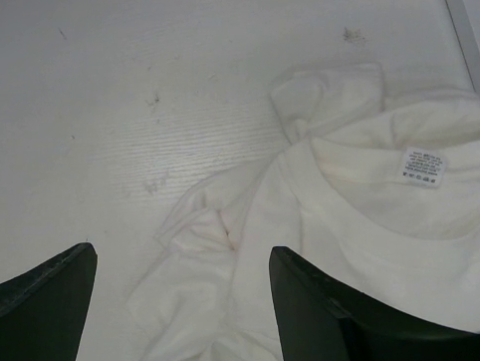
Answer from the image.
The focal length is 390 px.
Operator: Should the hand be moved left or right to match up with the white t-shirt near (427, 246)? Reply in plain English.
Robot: Relative to the gripper, the white t-shirt is on the right.
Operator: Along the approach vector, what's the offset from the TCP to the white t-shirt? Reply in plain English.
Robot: Along the gripper's pointing direction, the white t-shirt lies ahead of the fingertips by 76 millimetres.
